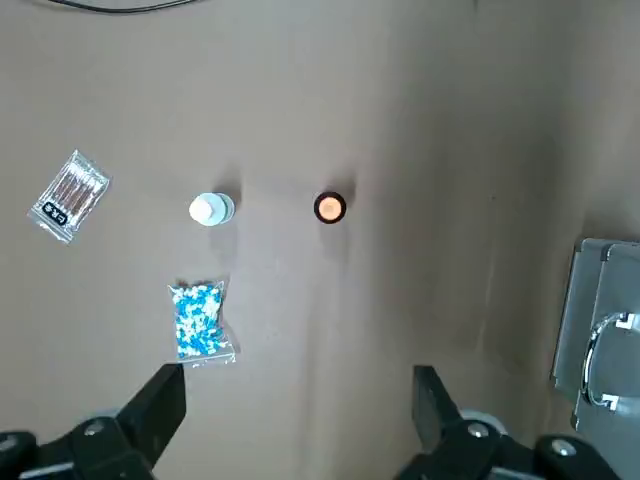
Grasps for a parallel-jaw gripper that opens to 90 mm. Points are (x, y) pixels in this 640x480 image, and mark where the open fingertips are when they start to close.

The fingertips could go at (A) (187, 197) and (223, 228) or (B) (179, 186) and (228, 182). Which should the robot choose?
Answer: A

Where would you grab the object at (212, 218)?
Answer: [[205, 188], [206, 231]]

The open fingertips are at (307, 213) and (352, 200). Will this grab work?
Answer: Yes

